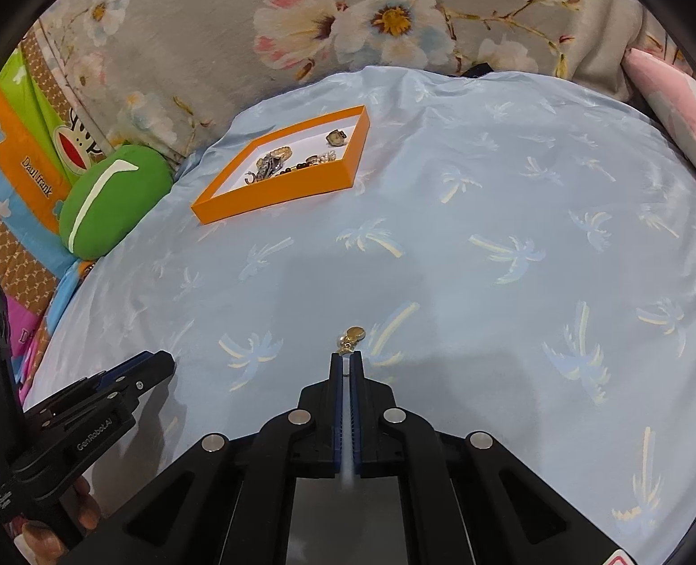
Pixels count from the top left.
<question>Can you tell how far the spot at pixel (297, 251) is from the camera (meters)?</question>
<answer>0.209</answer>
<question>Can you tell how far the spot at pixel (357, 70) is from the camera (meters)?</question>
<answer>0.419</answer>
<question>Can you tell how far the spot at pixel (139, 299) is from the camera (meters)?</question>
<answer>0.253</answer>
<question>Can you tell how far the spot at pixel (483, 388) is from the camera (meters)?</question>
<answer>0.104</answer>
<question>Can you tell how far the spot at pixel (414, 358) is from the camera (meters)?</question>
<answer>0.125</answer>
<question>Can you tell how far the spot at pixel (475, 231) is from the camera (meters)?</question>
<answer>0.169</answer>
